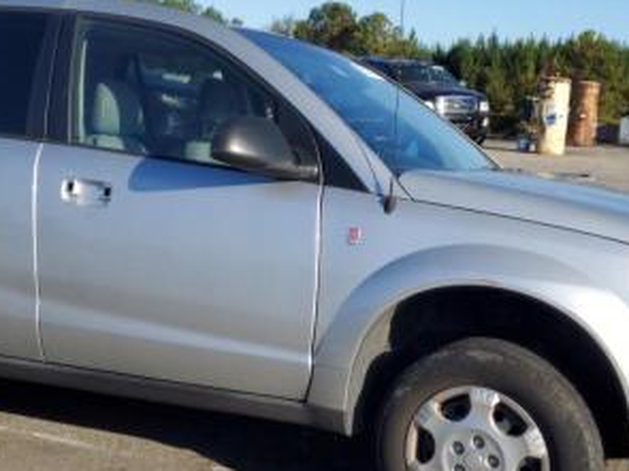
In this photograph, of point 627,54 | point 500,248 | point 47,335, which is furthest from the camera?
point 627,54

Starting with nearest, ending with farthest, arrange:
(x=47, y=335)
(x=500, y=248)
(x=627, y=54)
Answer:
(x=500, y=248) < (x=47, y=335) < (x=627, y=54)

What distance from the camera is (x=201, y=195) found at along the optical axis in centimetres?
414

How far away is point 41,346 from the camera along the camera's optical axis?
448 centimetres

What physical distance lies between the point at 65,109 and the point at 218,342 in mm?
1133

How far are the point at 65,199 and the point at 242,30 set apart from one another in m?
0.94

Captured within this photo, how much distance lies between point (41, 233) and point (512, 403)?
1.90 metres

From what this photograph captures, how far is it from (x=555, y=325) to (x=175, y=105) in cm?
164

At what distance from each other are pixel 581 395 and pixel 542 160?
1945 centimetres

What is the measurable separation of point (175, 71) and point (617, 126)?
116ft

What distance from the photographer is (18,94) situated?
461 centimetres

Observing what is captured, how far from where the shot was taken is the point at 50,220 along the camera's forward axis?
4363 mm

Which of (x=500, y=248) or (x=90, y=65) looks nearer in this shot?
(x=500, y=248)

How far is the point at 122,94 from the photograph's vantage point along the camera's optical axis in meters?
4.48

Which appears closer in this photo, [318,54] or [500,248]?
[500,248]

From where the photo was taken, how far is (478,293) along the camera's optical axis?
12.7ft

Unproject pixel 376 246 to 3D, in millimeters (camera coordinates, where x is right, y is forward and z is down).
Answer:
(209, 3891, 37)

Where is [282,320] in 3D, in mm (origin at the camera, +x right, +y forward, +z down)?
(-112, 4010, 299)

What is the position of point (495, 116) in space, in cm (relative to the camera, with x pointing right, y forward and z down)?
(545, 3476, -358)

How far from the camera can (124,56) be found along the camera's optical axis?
4.50 m

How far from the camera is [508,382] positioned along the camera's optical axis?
3.66m

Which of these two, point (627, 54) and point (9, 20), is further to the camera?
point (627, 54)

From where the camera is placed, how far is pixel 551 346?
155 inches
